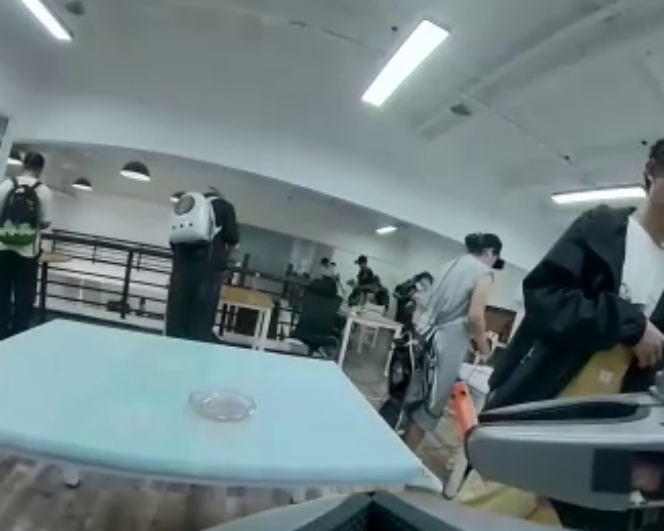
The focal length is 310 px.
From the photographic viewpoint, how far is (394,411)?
158.6cm

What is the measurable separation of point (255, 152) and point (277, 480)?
11.768ft

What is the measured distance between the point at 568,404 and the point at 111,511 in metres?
1.580

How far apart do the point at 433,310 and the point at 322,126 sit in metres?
2.871

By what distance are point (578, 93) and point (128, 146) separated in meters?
4.510

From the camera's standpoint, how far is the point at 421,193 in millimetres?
4093

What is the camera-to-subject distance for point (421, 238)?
5727 millimetres

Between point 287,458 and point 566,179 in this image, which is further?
point 566,179

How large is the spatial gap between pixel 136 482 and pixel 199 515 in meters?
0.366

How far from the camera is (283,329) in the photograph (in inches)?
172.76

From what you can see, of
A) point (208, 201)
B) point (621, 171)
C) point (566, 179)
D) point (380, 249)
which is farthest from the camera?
point (380, 249)

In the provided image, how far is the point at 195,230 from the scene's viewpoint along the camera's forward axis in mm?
2167

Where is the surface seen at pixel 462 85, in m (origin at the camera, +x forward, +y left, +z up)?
(2.957, -1.256, 1.902)

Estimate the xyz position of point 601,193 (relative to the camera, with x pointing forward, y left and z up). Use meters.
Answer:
(2.772, -2.873, 0.964)

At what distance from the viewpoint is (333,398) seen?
34.79 inches

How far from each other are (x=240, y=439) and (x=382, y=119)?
4.060 m

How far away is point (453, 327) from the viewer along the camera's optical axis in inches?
63.11

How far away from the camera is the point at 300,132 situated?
366.8cm

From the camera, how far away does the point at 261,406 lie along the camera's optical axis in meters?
0.724

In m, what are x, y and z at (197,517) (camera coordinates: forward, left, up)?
(0.993, 0.614, -1.031)

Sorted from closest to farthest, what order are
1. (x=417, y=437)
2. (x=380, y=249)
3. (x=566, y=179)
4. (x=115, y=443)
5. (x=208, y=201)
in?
(x=115, y=443), (x=417, y=437), (x=208, y=201), (x=566, y=179), (x=380, y=249)

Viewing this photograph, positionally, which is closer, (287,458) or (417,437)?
(287,458)

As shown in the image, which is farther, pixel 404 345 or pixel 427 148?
pixel 427 148
